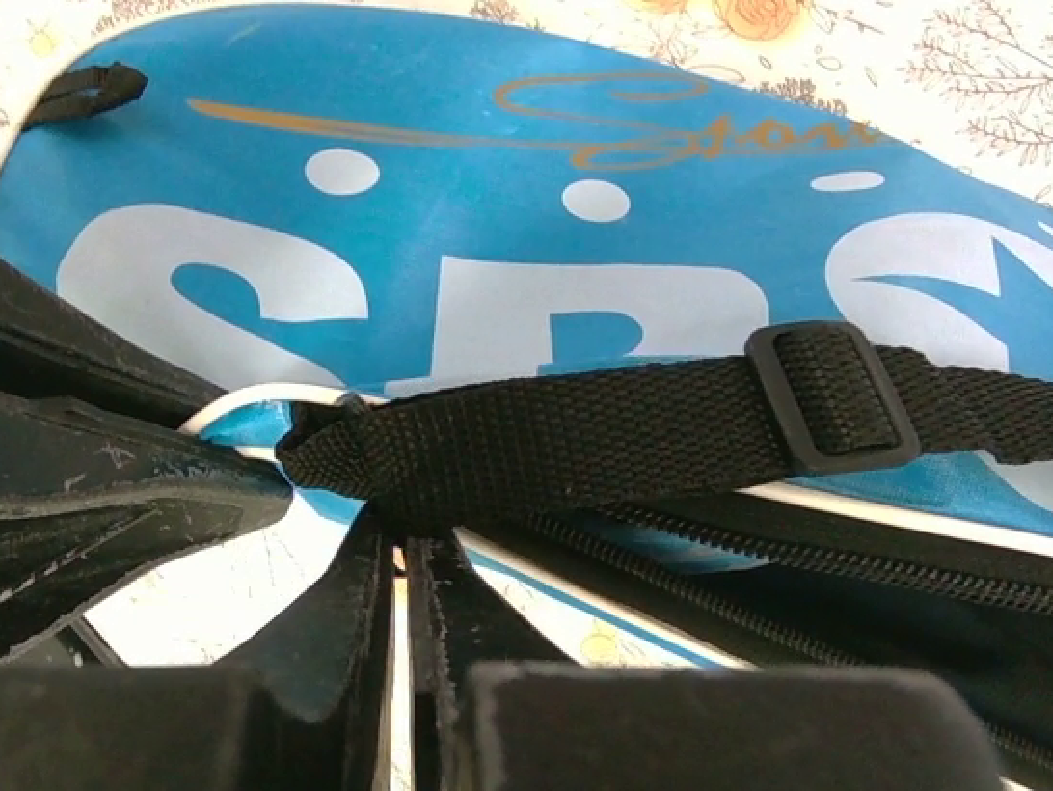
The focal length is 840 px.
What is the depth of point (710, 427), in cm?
12.0
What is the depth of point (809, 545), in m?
0.12
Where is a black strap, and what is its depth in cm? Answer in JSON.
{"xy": [662, 419], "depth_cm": 12.1}
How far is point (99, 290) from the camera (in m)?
0.19
